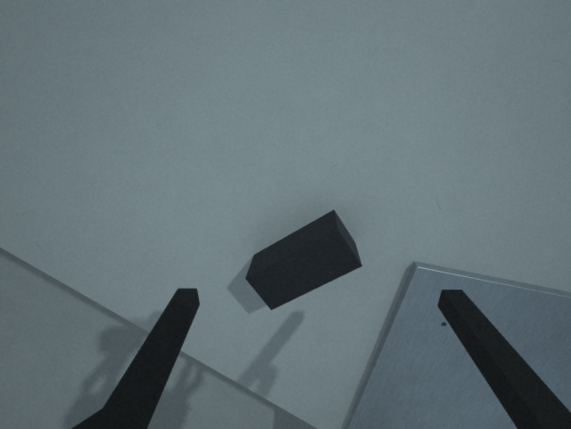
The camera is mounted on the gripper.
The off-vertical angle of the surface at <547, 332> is 90°.
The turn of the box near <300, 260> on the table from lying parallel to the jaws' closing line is 33°.
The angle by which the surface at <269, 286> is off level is 0°.
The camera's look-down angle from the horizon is 67°.
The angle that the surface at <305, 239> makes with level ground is 90°.
